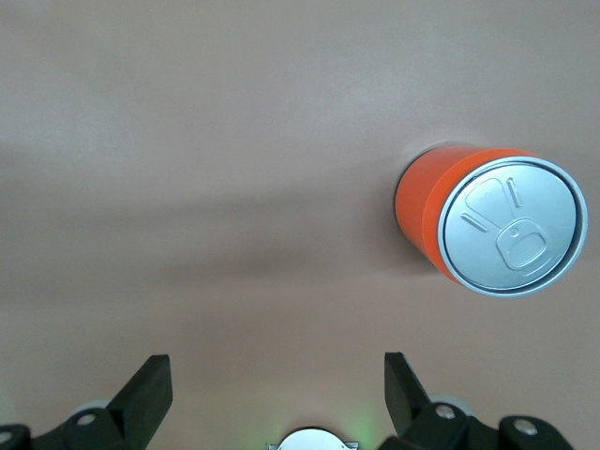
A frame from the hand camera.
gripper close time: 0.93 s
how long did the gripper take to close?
The gripper took 0.93 s to close.
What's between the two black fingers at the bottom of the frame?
A white rounded part sits between the two black fingers.
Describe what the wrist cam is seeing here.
The camera looks down at a plain, light greyish-beige surface with an orange can standing on the right side. The can's silver top with a pull tab faces the camera. Two black gripper fingers and a white rounded part show along the bottom edge.
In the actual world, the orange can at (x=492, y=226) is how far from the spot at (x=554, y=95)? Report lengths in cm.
~31.0 centimeters.
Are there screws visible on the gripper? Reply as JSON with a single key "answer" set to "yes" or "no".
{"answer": "yes"}
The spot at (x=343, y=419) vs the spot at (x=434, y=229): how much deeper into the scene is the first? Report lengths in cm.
~29.7 centimeters.
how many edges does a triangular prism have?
Nine edges
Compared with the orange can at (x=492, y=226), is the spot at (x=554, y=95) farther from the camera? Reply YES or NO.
YES.
